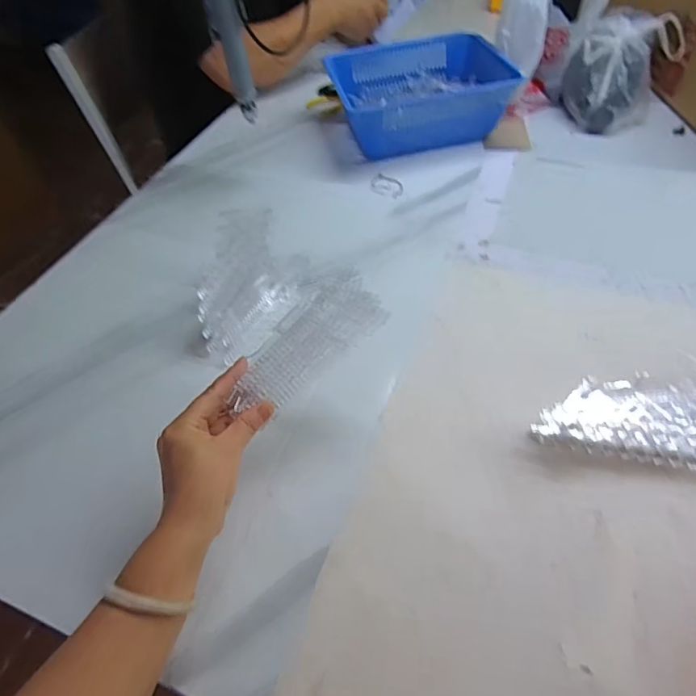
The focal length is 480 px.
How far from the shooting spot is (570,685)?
0.354 m

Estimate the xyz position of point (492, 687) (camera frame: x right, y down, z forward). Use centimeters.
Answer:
(10.8, 25.2, 35.7)

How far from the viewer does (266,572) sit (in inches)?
17.18

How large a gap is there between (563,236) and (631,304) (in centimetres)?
14.4

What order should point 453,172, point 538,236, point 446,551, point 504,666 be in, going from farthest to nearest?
point 453,172 > point 538,236 > point 446,551 > point 504,666

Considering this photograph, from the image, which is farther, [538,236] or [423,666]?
[538,236]

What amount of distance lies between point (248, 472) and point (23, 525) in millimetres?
228

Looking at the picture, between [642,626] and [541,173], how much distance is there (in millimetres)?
640

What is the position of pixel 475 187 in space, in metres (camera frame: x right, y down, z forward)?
(0.198, -0.250, 0.750)

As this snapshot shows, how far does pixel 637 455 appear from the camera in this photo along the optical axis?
1.486ft

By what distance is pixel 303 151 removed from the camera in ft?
2.904

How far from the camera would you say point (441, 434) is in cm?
48.8

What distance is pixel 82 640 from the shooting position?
323mm

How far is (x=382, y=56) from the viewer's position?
88.7 centimetres

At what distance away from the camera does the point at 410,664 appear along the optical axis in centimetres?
37.3

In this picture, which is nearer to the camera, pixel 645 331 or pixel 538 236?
pixel 645 331

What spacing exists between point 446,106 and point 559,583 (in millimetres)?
684

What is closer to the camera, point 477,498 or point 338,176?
point 477,498

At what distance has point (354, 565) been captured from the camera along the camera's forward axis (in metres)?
0.418

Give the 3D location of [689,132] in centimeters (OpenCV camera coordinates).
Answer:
(55.7, -35.2, 78.4)

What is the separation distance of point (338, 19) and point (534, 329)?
783mm

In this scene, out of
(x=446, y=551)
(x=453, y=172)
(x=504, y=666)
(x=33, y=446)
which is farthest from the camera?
(x=453, y=172)

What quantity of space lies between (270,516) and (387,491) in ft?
0.376
